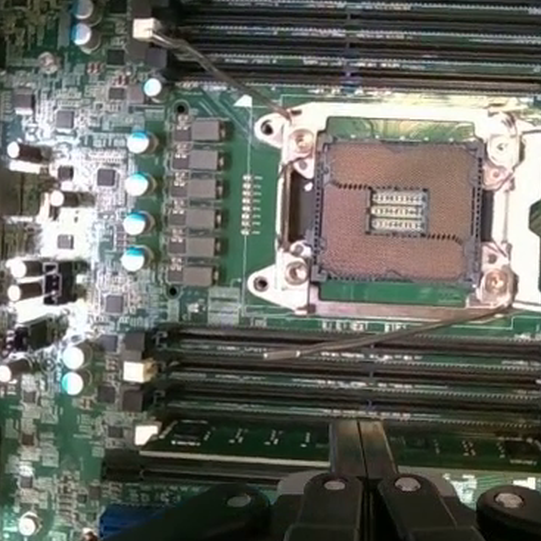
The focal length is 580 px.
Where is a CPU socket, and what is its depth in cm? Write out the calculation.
Location: (376, 208)
Opposite edges: (278, 206), (528, 217)
Apparent size = √((528 − 278)² + (217 − 206)²) = 250 px
Physical size ≈ 8.6 cm
Depth = focal length × physical size ÷ apparent size = 580 × 8.6 ÷ 250 = 20.0 cm
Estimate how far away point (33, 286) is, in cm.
21.1
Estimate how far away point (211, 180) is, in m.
0.205
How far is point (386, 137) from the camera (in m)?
0.209
